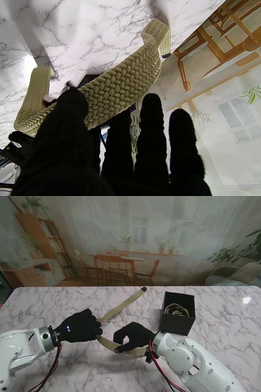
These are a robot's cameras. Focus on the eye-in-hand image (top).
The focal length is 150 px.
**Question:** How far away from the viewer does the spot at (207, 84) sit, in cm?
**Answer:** About 62.6 cm.

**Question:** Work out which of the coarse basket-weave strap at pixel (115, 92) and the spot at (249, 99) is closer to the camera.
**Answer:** The coarse basket-weave strap at pixel (115, 92).

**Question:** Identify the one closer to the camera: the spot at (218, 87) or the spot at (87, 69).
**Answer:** The spot at (87, 69).

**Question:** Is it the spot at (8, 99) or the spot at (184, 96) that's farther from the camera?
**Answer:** The spot at (184, 96).

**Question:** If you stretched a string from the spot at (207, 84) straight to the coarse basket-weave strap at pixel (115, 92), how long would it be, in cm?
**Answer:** About 60.1 cm.

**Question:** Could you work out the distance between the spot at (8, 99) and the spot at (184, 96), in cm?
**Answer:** About 66.1 cm.

